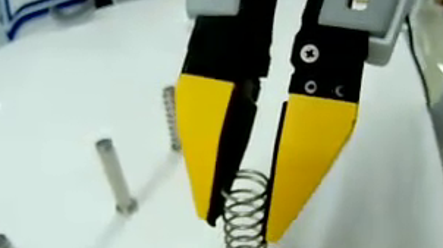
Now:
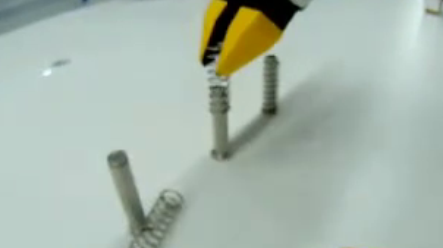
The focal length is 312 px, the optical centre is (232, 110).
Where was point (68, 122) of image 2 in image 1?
out of view
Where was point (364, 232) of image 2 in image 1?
out of view
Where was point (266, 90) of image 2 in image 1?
[170, 125]
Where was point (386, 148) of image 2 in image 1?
hidden
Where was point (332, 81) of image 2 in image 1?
hidden
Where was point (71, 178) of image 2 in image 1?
out of view
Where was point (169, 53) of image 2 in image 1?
[82, 89]
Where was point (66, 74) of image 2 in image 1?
out of view
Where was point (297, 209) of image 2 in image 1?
out of view
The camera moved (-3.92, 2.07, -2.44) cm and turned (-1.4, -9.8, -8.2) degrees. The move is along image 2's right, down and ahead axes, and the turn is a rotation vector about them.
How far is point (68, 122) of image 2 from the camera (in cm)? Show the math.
In image 1: out of view, so can't triangulate
Depth: about 29.4 cm
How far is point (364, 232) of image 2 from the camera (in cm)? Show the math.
In image 1: out of view, so can't triangulate
Depth: about 17.1 cm
